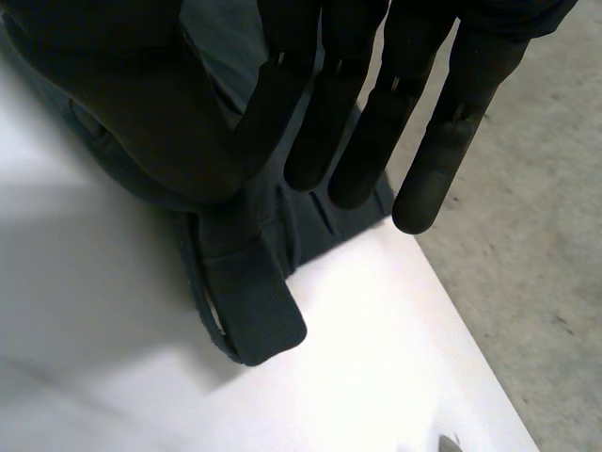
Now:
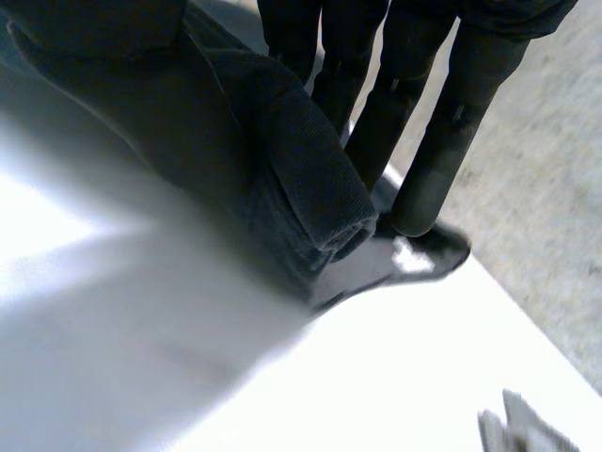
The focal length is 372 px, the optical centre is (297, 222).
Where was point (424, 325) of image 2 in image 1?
[371, 354]
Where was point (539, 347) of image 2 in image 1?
[488, 388]
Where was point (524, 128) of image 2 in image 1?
[519, 163]
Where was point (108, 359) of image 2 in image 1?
out of view
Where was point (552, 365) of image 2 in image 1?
[497, 409]
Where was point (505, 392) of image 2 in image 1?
[442, 438]
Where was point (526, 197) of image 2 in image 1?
[506, 233]
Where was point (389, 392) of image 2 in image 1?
[310, 432]
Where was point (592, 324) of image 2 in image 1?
[544, 373]
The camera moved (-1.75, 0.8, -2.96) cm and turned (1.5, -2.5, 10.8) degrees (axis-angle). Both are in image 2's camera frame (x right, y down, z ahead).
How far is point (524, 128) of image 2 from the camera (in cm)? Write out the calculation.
In image 1: (519, 163)
Lens distortion: small
Without the rotation = (519, 163) rotated by (-1.5, 2.5, -10.8) degrees = (526, 129)
Parallax in x = 526 - 524 = 2 px, too small to triangulate
Depth by eye ~ 50.4 cm
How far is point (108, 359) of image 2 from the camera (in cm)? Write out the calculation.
In image 1: out of view, so can't triangulate
Depth by eye ~ 12.3 cm
